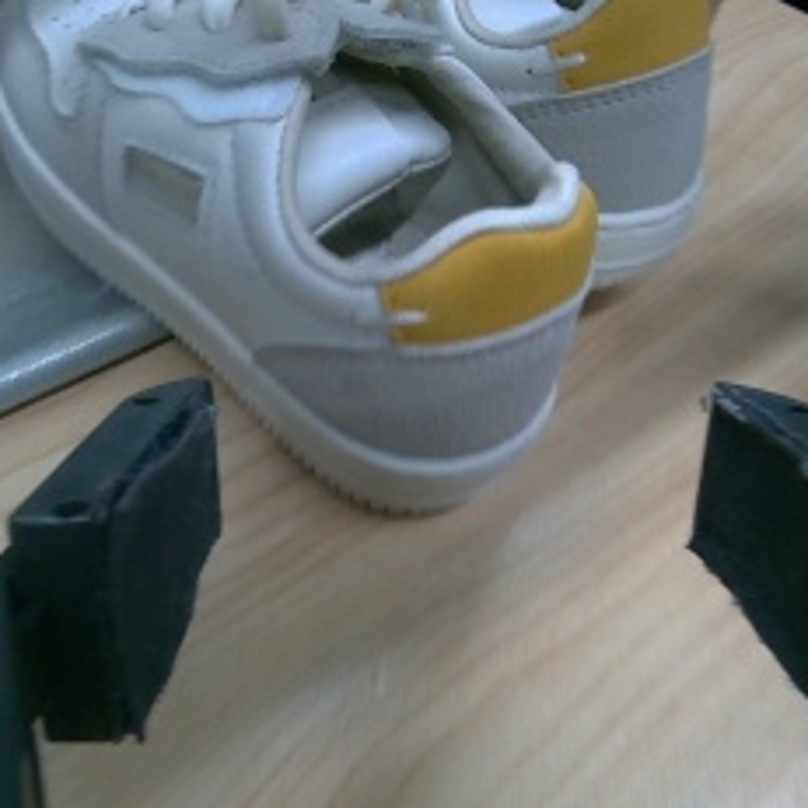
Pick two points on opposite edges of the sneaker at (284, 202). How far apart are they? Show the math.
Real size ≈ 7.7 cm
Edges: (171, 327), (435, 37)
Apparent size = √((435 − 171)² + (327 − 37)²) = 392 px
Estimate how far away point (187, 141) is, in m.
0.135
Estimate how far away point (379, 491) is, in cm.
14.9
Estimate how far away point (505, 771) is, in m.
0.130
